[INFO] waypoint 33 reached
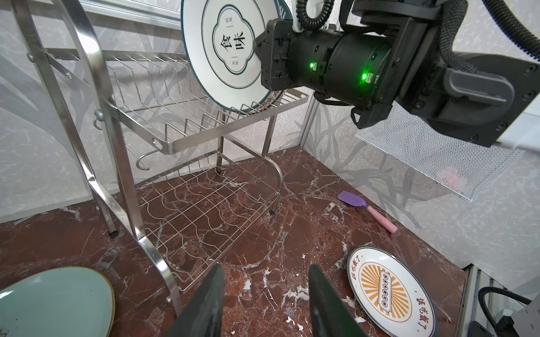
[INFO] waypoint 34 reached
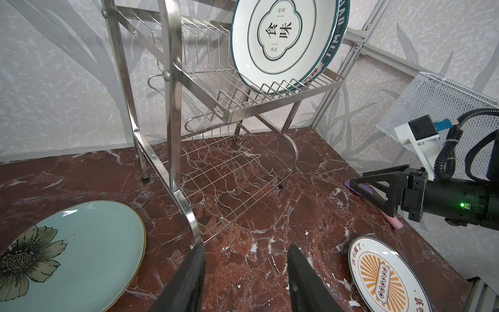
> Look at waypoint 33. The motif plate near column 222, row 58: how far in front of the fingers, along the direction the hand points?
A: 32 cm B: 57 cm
A
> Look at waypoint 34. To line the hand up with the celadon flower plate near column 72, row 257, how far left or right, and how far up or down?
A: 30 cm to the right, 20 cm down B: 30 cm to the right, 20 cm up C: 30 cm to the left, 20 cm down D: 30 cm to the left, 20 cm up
C
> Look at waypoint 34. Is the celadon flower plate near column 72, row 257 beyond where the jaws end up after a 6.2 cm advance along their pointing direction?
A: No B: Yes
B
